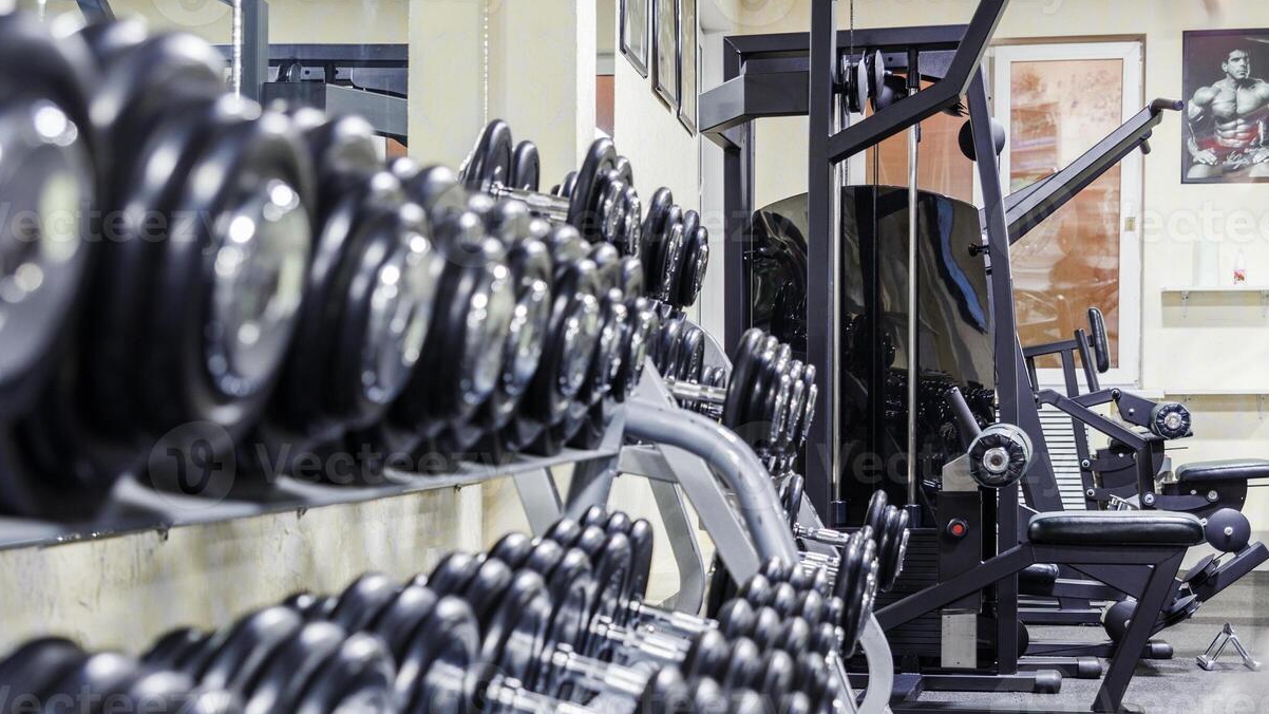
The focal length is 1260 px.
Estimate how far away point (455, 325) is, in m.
1.030
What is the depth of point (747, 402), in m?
2.521
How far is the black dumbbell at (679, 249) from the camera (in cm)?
256.2
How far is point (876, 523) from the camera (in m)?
3.037
